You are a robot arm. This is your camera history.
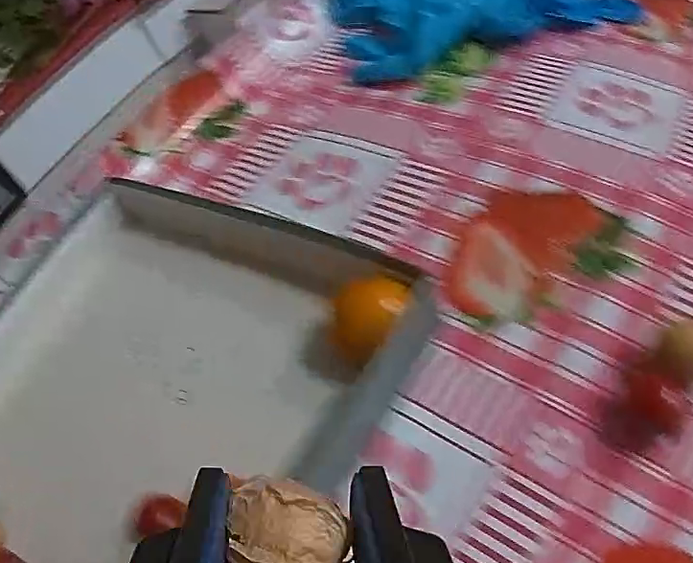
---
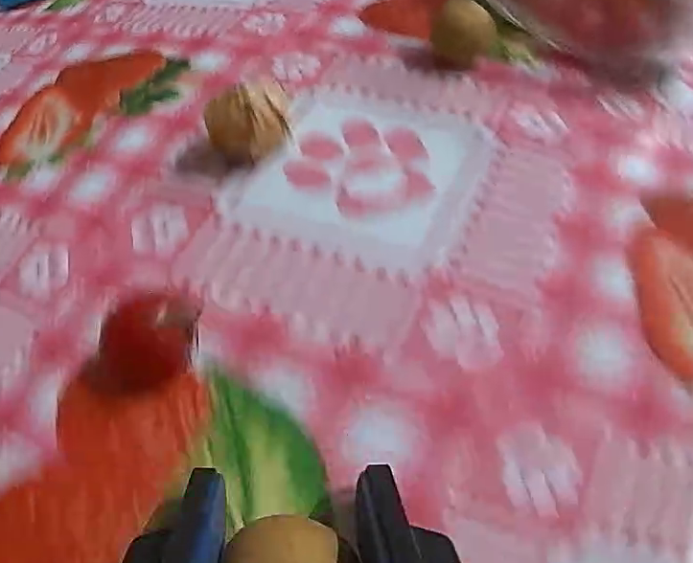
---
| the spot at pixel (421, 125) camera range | 0.200m. |
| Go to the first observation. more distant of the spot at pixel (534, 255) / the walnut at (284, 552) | The spot at pixel (534, 255). |
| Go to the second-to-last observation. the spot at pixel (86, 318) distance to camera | 0.303m. |
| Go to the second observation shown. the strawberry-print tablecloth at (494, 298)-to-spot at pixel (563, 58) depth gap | 0.069m. |
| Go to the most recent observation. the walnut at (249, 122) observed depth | 0.177m. |
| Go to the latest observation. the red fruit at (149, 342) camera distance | 0.137m. |
